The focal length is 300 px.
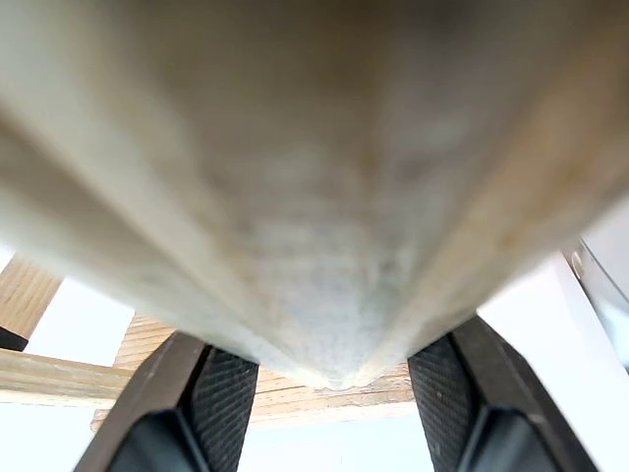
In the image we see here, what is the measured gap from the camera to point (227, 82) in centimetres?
3.1

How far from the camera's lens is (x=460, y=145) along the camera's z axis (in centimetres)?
3.6

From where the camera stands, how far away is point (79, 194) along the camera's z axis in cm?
3.7

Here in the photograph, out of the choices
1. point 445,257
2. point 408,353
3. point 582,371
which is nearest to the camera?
point 445,257

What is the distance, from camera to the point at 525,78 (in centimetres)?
3.1

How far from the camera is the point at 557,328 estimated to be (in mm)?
217

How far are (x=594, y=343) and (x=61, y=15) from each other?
29.1cm

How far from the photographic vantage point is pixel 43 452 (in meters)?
0.235

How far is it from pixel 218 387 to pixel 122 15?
0.210ft

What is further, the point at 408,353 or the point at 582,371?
the point at 582,371

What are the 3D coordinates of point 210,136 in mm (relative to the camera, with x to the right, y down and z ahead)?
(-13, -14, 34)

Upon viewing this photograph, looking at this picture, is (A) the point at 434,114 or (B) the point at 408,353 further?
(B) the point at 408,353

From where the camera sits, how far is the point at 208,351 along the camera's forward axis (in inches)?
2.48

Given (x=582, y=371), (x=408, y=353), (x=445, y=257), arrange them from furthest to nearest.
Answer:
(x=582, y=371)
(x=408, y=353)
(x=445, y=257)

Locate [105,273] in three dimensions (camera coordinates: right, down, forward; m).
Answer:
(-0.035, 0.003, 0.048)

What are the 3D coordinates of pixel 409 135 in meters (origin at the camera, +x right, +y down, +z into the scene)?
(0.010, -0.014, 0.035)

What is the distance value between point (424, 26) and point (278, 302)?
44 millimetres

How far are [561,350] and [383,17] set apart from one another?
0.842 ft

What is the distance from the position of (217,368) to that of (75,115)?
5.1 cm

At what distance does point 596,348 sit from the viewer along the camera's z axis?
0.204 m

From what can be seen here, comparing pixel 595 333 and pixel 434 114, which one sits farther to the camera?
pixel 595 333

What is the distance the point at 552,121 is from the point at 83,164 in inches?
2.18

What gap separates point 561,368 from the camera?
201 mm
